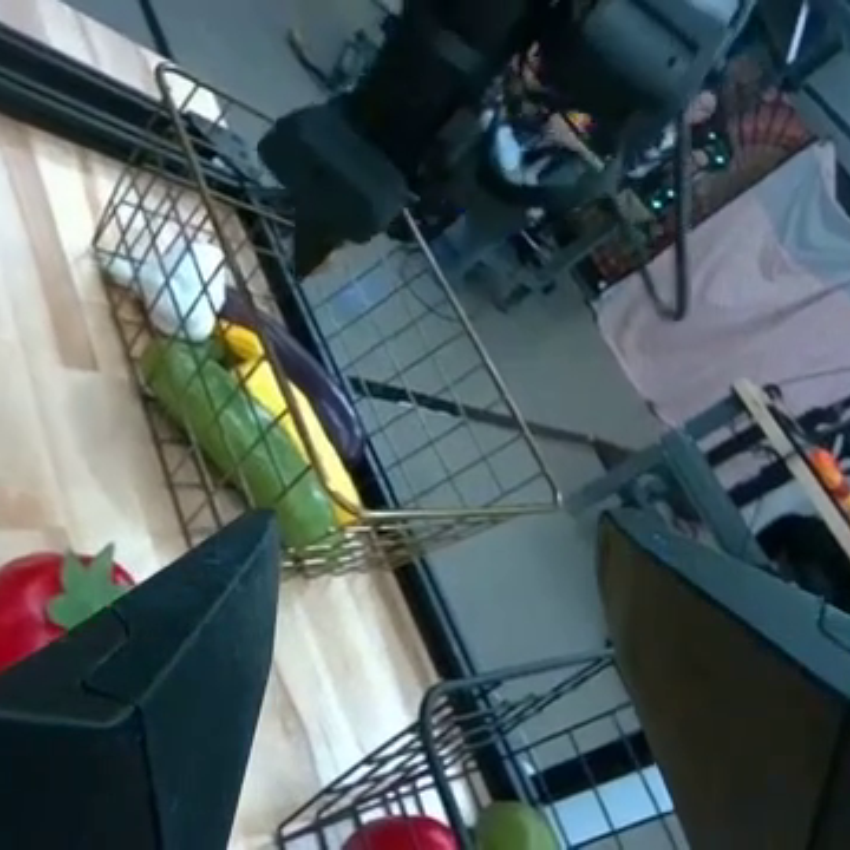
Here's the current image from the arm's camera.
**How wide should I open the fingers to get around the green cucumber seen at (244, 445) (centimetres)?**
roughly 4.0 centimetres

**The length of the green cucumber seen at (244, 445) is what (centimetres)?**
It's 14.5 centimetres long.

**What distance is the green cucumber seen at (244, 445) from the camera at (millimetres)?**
424 millimetres.

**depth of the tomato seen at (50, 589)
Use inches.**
Looks like 10.4 inches.

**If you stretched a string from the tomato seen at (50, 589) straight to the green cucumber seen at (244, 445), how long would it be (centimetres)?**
It comes to 17.0 centimetres.

